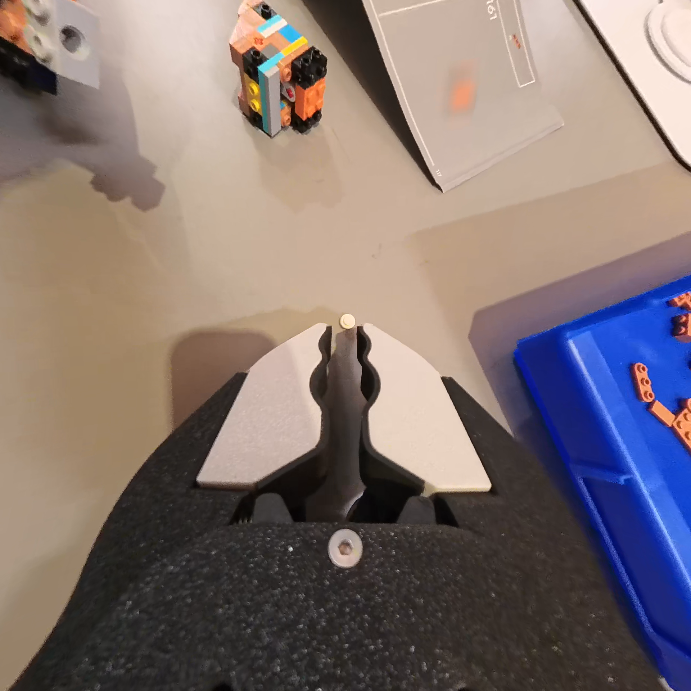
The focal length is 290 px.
How far does the camera sit from the spot at pixel (194,650), in mm? Just the number. -> 39
Is it the case that the spot at pixel (540,409) is closer to the camera than the spot at pixel (81,436)? -> No
How much distance separates the camera from the spot at pixel (241,148), in mm? Just the number. -> 164
Based on this photo, what's the distance between the spot at pixel (241,148) and the spot at pixel (604,522), in mm? Just the number. -> 262
Please tell me the depth of the spot at pixel (655,665) as seen from the camera. Measure in mm. Just the number. -> 149
